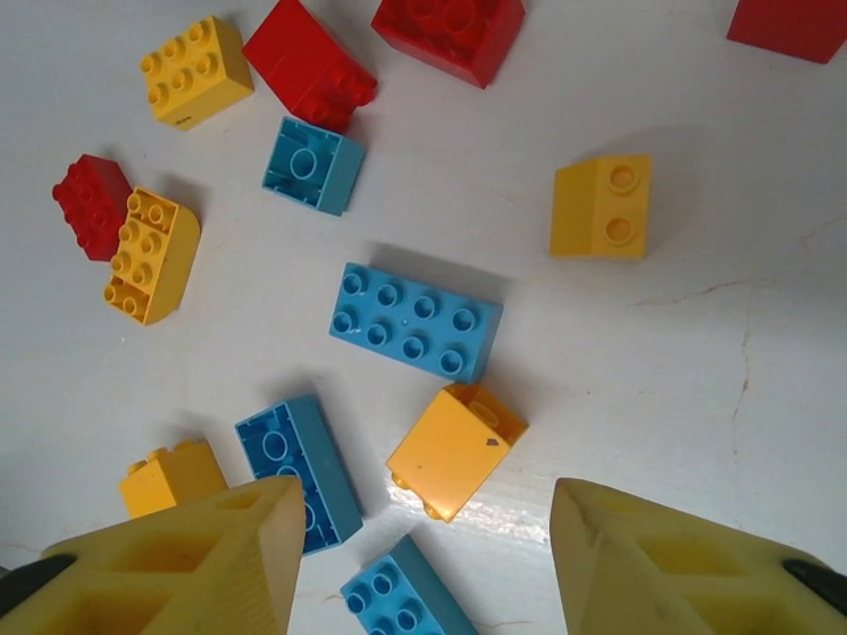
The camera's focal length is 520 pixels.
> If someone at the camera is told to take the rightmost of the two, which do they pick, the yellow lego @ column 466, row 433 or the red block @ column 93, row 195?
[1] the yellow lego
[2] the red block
1
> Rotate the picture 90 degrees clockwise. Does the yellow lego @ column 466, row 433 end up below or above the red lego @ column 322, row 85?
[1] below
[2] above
1
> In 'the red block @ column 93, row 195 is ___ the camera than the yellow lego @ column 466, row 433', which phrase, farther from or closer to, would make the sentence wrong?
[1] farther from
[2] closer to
2
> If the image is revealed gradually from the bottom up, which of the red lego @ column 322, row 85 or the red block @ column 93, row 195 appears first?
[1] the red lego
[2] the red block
2
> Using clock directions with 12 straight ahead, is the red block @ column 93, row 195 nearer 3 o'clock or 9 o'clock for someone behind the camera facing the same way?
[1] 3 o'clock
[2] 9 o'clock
2
